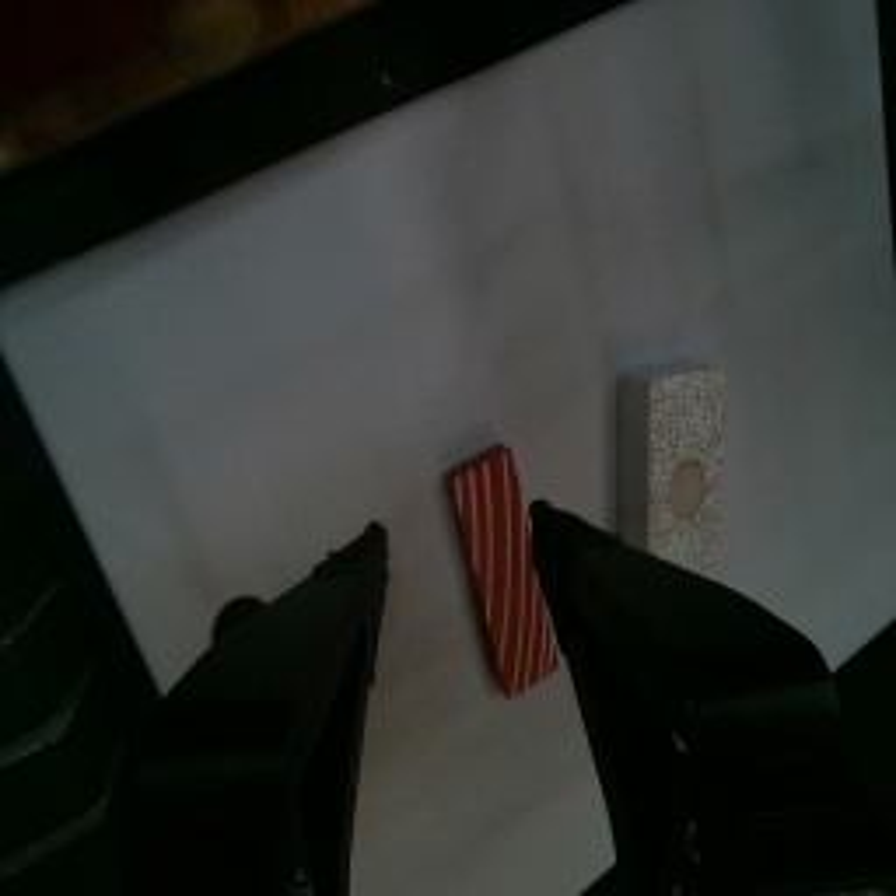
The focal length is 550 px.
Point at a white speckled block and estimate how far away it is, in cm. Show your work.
Location: (670, 418)
Opposite edges: (621, 472), (719, 472)
Span in the image = 719 - 621 = 98 px
Real span ≈ 4.2 cm
Distance = focal length * real span / span in the image = 550 * 4.2 / 98 = 23.6 cm
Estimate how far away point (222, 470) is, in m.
0.189
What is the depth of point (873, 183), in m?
0.252
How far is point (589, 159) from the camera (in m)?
0.213
